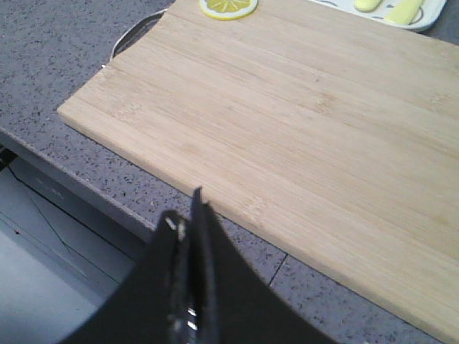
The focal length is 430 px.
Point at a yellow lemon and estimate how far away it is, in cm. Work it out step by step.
Pixel: (229, 1)
Endpoints: (199, 1), (257, 1)
Apparent span = 257 - 199 = 58 px
Physical span ≈ 5.8 cm
Distance = focal length × physical span / apparent span = 430 × 5.8 / 58 = 43.0 cm
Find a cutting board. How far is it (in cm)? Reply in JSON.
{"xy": [312, 116], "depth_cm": 33.9}
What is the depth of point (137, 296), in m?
0.074
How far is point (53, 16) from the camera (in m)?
0.476
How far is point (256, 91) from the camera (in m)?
0.361
